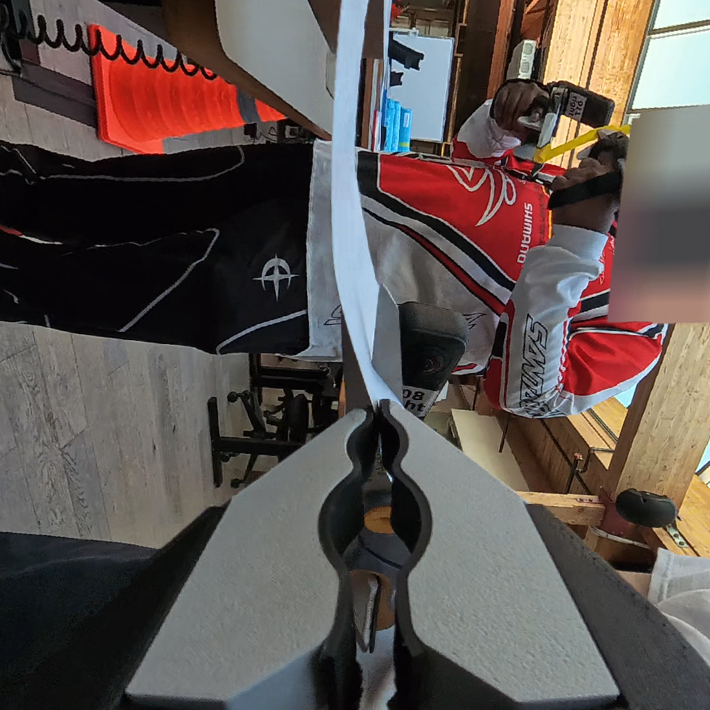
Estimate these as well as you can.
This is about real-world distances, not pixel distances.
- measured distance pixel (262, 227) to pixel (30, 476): 101.4 centimeters
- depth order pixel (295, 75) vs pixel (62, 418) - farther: Pixel (62, 418)
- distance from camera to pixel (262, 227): 89.8 centimeters
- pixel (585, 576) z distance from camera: 7.3 centimeters
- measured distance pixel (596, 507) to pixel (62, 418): 382.1 centimeters
